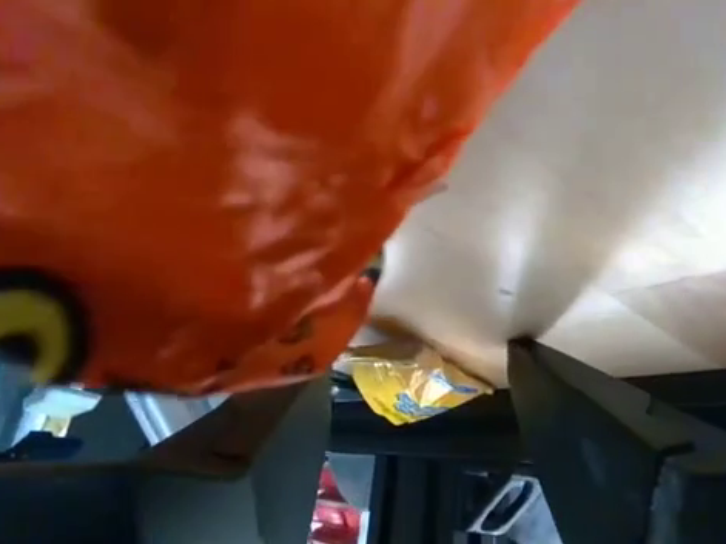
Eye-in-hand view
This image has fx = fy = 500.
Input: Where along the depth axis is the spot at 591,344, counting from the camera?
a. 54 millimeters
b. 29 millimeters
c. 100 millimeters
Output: c. 100 millimeters
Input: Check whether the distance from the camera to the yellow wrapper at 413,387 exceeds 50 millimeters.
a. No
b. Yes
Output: b. Yes
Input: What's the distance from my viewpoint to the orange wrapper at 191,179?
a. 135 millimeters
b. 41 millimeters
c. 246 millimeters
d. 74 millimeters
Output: b. 41 millimeters
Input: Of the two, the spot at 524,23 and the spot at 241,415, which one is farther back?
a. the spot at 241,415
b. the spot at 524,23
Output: a. the spot at 241,415
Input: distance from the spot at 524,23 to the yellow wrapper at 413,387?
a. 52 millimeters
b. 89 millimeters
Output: b. 89 millimeters
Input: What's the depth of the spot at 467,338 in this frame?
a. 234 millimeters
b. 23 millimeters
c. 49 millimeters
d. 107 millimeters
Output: d. 107 millimeters
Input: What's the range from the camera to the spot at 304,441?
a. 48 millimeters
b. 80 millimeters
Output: b. 80 millimeters
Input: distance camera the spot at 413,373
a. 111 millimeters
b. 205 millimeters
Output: a. 111 millimeters
